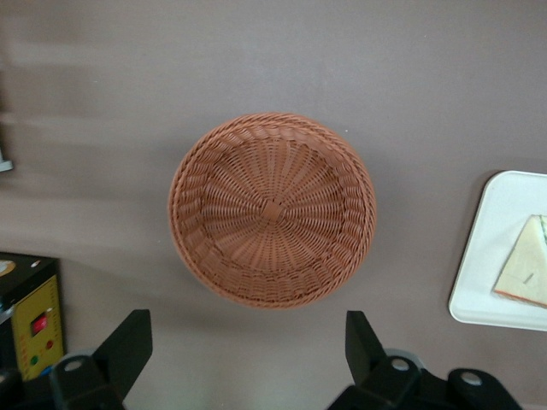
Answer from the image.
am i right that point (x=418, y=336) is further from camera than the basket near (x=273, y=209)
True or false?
true
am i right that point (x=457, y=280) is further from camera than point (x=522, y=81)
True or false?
true
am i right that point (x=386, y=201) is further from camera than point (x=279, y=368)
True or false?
false
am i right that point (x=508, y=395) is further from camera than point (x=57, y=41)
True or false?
false
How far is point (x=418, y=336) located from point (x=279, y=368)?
25.8cm
